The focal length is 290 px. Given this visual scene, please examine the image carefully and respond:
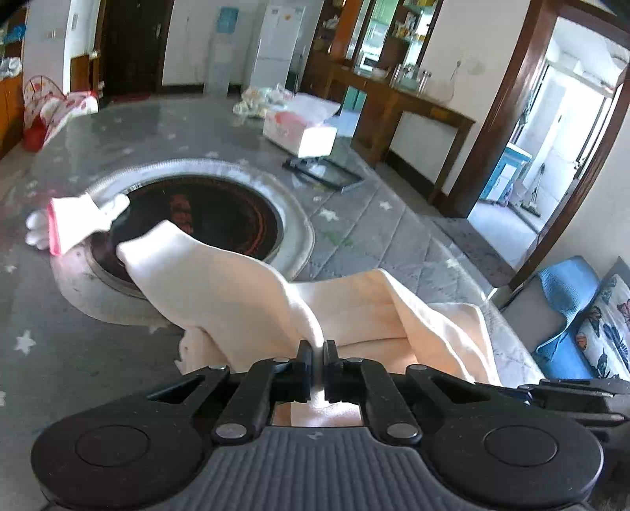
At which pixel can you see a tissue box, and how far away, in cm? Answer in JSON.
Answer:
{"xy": [299, 131], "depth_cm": 46.4}

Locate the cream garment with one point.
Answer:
(244, 283)

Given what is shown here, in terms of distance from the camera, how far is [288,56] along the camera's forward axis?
2942mm

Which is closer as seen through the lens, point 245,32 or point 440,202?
point 440,202

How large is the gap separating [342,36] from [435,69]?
1956mm

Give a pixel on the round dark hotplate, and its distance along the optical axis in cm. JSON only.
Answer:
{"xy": [197, 212], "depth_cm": 32.7}

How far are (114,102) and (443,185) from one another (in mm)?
3948

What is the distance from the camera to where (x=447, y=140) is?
1.887 m

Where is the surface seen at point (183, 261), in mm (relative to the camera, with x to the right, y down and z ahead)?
(-127, -15, 257)

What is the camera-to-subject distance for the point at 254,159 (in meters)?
0.456

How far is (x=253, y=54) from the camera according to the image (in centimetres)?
285.7

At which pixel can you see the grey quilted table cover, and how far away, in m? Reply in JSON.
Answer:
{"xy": [394, 236], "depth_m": 0.386}

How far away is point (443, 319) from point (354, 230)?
18.5 cm

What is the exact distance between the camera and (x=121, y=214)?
29.2 cm

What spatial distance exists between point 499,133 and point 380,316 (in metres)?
2.106

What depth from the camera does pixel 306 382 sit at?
9.8 cm

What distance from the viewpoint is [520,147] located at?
2718mm

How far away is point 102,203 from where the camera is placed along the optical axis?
295 mm

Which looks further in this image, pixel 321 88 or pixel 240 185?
pixel 321 88

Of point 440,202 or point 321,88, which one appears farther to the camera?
point 321,88

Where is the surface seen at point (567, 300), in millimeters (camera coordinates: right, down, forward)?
(812, 77, 687)
